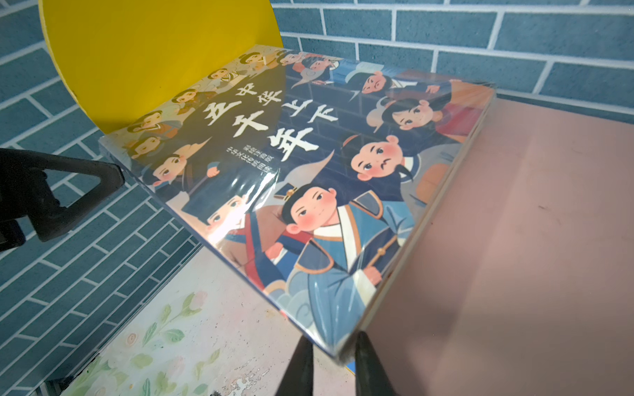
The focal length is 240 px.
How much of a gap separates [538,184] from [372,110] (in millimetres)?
104

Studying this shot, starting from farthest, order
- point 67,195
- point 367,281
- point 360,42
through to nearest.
point 67,195
point 360,42
point 367,281

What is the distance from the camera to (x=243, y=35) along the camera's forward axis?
0.832 ft

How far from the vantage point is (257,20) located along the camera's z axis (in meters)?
0.260

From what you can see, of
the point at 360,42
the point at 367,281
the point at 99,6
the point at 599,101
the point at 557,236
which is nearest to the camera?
the point at 367,281

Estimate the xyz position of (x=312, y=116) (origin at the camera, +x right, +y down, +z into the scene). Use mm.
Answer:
(-2, -51, 163)

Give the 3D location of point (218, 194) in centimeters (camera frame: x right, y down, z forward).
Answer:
(-5.3, -0.1, 13.3)

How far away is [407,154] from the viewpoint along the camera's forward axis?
0.124 m

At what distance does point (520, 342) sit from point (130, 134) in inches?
10.55

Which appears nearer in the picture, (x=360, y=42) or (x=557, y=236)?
(x=557, y=236)

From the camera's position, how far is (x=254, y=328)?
1.681ft

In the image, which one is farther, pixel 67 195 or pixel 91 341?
pixel 91 341

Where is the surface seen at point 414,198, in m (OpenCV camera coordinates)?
(0.045, 0.000, 0.106)

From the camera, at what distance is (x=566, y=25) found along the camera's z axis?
0.768ft

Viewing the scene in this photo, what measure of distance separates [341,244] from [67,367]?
0.823 metres

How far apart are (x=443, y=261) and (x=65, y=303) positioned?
0.739 m

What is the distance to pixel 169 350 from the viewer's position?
52.1cm

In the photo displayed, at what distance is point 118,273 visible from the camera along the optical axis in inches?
22.93

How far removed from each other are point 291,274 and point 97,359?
732 mm

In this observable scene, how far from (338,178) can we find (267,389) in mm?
482

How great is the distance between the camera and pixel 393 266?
9.2 cm

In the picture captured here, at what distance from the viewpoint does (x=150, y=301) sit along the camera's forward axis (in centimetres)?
65.3
